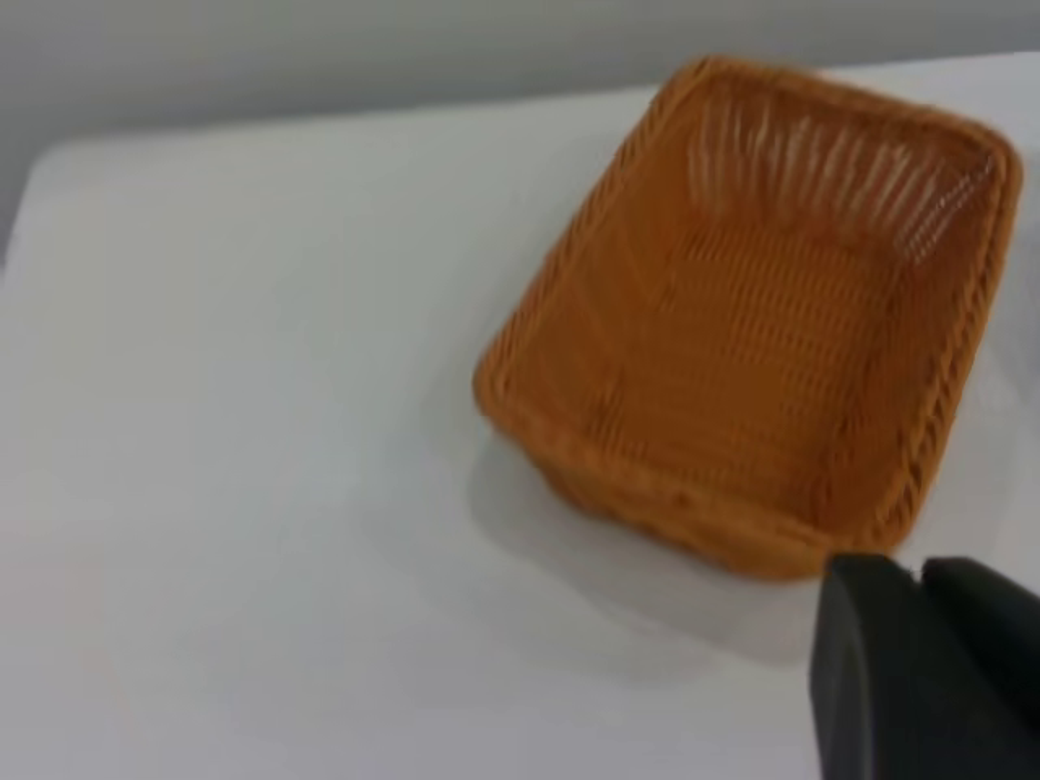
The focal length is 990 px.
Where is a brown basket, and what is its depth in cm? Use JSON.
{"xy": [764, 307], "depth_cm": 62.1}
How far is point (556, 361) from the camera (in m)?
0.553
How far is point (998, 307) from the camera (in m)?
0.612
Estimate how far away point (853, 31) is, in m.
0.768
